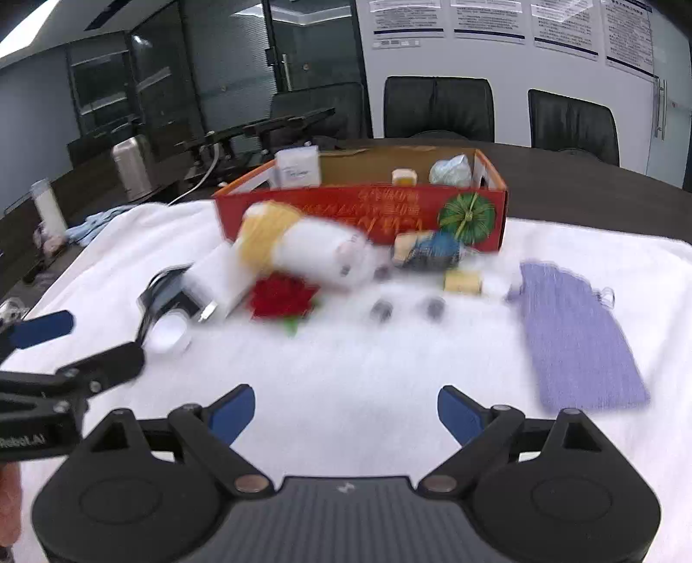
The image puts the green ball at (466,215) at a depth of 284 mm.
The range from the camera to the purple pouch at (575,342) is 193 mm.
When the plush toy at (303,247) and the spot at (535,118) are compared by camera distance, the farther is the spot at (535,118).
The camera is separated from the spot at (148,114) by 3048 mm.
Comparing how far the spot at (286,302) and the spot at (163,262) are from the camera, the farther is the spot at (163,262).
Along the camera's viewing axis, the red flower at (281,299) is 255 mm out.
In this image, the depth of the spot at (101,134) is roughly 1386 mm.
